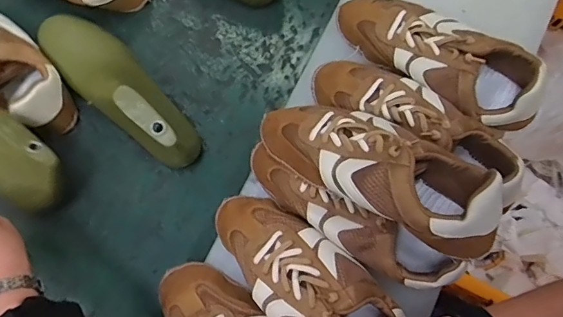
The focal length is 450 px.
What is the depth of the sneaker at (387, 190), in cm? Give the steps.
Edge pixels: (264, 116), (499, 223)
True size parallel to the image plane ≈ 24.7 cm
Size in the image = √((499 − 264)² + (223 − 116)²) = 258 px
Distance from the camera = focal length × true size / size in the image = 450 × 24.7 / 258 = 43.1 cm
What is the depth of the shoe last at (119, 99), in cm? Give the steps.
Edge pixels: (45, 19), (199, 155)
True size parallel to the image plane ≈ 24.4 cm
Size in the image = √((199 − 45)² + (155 − 19)²) = 205 px
Distance from the camera = focal length × true size / size in the image = 450 × 24.4 / 205 = 53.6 cm
